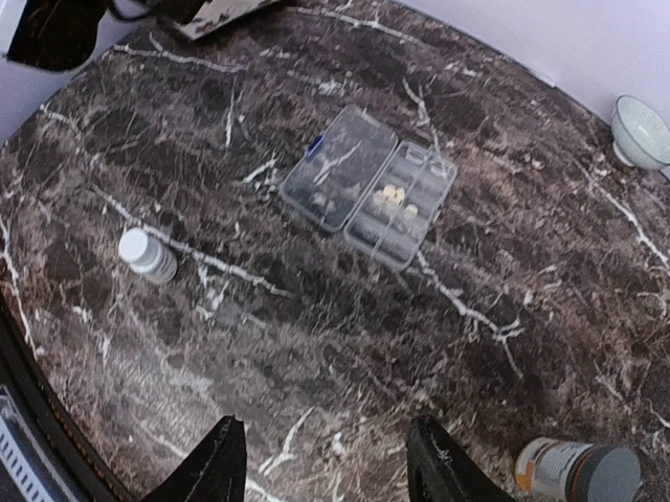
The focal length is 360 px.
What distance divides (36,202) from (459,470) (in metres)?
0.511

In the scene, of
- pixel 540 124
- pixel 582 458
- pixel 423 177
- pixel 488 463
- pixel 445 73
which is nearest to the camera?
pixel 582 458

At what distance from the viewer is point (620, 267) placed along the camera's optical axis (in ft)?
1.013

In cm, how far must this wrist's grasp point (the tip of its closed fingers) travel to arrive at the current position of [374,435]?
20.0

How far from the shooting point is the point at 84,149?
1.263 ft

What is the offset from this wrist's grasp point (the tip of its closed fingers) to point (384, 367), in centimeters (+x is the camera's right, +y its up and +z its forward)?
(4.9, -4.4, 19.1)

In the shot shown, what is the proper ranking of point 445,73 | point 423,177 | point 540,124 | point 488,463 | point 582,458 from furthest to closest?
point 445,73, point 540,124, point 423,177, point 488,463, point 582,458

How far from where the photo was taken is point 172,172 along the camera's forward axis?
363mm

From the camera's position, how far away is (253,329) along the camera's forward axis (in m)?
0.298

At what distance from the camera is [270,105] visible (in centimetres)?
39.4

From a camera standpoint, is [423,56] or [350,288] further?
[423,56]

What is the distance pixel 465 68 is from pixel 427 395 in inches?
16.10

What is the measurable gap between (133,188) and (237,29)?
29.7 cm

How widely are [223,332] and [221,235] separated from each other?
0.302 feet

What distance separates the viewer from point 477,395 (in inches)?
10.69

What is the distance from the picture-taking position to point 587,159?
0.363 meters

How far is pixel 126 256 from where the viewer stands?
0.852 feet

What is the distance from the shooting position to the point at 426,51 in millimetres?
431

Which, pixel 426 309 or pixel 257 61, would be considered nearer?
pixel 426 309

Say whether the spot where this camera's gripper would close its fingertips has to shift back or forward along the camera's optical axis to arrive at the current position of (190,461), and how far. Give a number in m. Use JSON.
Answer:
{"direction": "back", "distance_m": 0.026}

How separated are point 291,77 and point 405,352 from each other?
13.56 inches

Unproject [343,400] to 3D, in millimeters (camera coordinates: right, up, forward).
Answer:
(15, -121, 275)

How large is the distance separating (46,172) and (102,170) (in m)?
0.107

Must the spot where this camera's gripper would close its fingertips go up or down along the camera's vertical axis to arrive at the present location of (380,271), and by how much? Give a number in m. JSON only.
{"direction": "up", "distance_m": 0.035}

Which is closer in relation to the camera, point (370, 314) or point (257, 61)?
point (370, 314)

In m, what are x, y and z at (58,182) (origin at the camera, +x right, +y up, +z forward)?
(-0.343, 0.089, 0.367)

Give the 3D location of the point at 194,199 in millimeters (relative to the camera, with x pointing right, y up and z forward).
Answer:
(-134, 54, 349)
